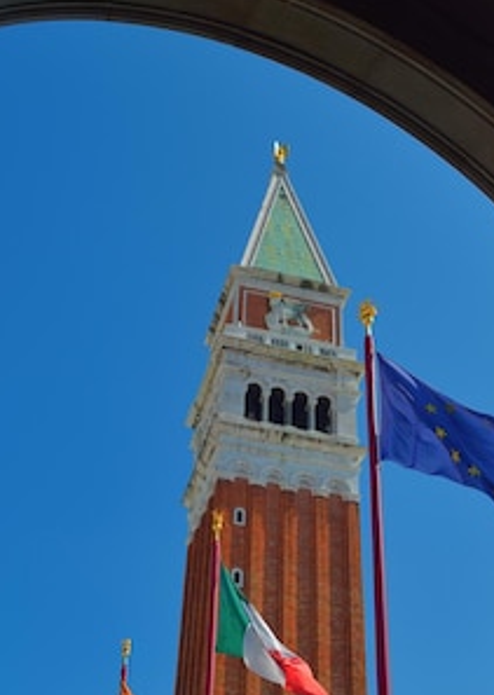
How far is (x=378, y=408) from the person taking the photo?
1090 centimetres

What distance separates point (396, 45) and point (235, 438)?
39.4 metres

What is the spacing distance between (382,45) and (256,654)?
13.0 meters

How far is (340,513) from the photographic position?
43818mm

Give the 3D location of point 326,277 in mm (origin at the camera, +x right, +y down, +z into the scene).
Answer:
(3671, -3199, 51696)

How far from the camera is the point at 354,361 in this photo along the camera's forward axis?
47015 mm

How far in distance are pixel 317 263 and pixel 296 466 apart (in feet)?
38.8

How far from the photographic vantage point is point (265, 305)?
4890 centimetres

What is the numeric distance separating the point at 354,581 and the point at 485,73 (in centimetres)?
3939

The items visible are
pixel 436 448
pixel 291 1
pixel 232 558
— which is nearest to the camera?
pixel 291 1

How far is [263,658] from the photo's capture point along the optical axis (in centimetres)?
1615

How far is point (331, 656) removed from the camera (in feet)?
133

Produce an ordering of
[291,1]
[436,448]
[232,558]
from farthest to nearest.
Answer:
[232,558]
[436,448]
[291,1]

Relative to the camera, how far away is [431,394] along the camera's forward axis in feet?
35.3

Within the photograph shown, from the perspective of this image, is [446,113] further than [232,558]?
No

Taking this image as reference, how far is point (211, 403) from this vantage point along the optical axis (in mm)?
46592

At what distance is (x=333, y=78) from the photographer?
4956 millimetres

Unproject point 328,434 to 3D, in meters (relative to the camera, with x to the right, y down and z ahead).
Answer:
(3.35, 3.56, 45.42)

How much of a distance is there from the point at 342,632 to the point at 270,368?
11.3 meters

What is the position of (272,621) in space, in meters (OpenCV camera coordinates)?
(0.95, 10.06, 40.36)

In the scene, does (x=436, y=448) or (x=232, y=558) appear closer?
(x=436, y=448)

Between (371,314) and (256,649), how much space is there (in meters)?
6.47

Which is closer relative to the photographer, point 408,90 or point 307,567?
point 408,90
